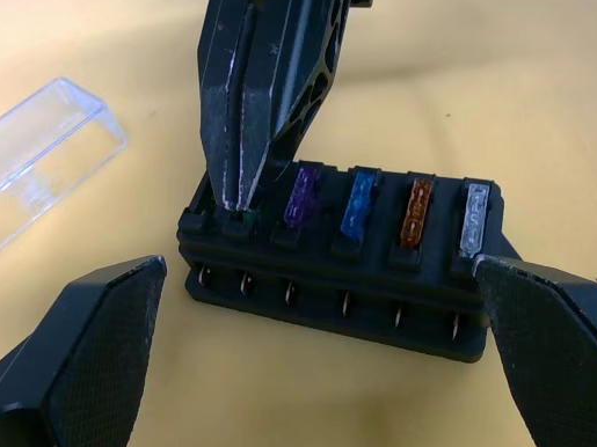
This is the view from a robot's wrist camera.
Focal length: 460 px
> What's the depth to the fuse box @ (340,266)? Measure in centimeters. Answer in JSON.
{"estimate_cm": 12.3}
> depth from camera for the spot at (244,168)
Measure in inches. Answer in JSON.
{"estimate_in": 4.4}
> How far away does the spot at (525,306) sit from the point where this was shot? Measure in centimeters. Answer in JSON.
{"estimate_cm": 8.4}
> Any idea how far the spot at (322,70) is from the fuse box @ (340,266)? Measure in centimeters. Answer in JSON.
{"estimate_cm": 5.0}
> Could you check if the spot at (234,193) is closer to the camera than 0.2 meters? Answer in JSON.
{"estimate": true}
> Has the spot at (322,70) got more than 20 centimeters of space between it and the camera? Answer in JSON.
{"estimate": false}
